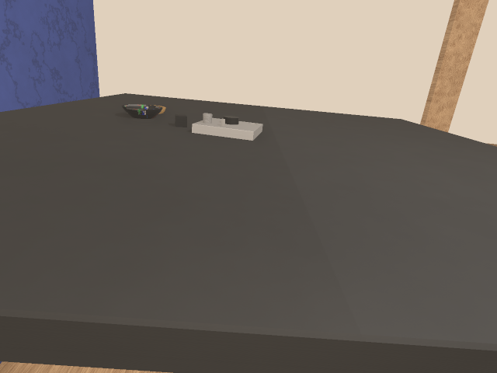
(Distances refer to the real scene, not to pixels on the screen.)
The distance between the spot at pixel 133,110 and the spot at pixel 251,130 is 24.9 centimeters.
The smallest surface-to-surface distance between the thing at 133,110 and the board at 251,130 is 10.4 centimeters.
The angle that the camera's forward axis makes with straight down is 70°.
